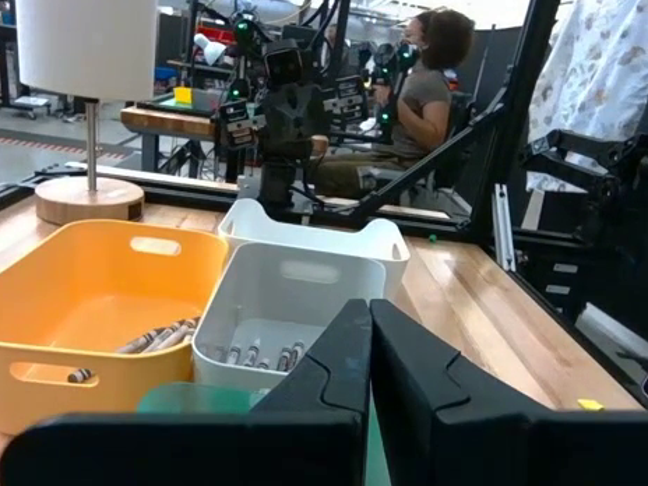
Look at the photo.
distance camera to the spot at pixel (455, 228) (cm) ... 80.7
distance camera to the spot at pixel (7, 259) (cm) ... 49.6
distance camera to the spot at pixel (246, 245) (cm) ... 42.4
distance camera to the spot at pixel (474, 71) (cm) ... 410.2
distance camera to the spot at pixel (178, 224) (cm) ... 67.5
